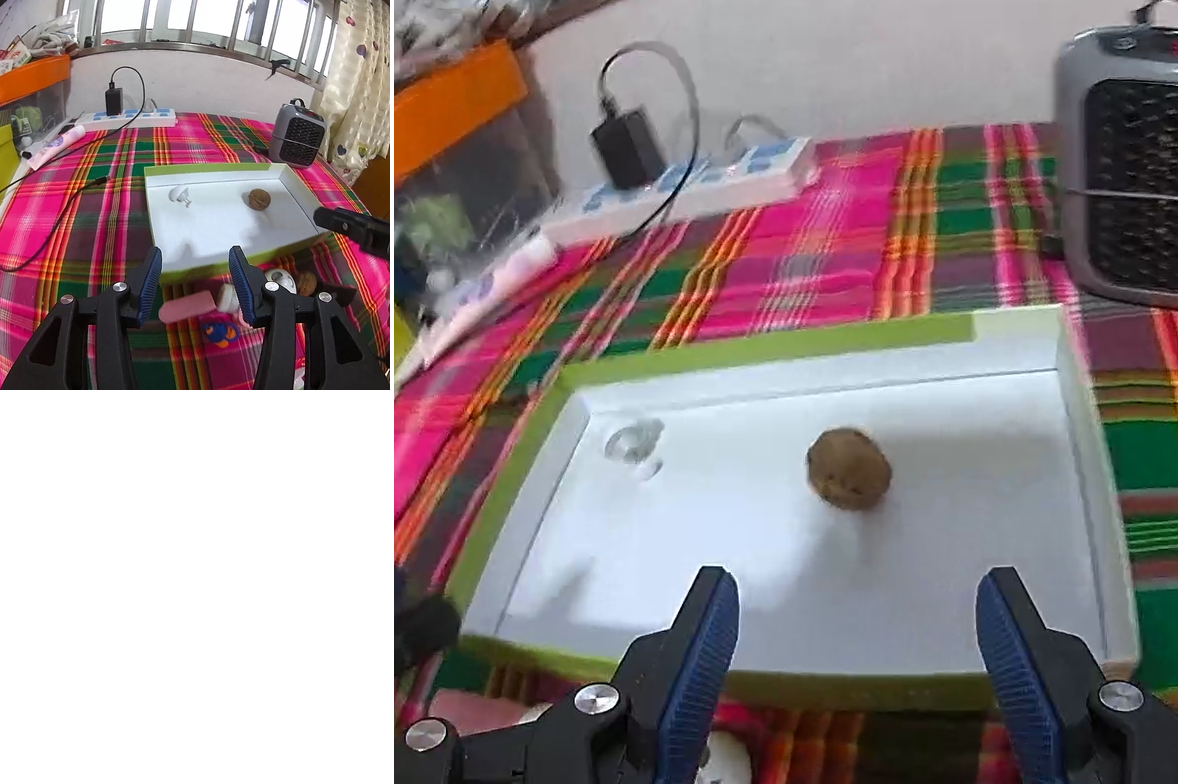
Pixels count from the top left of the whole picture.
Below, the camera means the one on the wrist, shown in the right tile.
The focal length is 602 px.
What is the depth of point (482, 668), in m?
0.20
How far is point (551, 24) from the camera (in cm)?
48.1
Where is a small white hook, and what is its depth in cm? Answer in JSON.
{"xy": [634, 442], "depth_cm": 25.5}
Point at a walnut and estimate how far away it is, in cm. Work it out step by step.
Location: (849, 466)
Edges: (815, 441), (884, 500)
Apparent size = √((884 - 815)² + (500 - 441)²) = 91 px
Actual size ≈ 3.2 cm
Distance = focal length · actual size / apparent size = 602 · 3.2 / 91 = 21.2 cm
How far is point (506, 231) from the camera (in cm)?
54.6
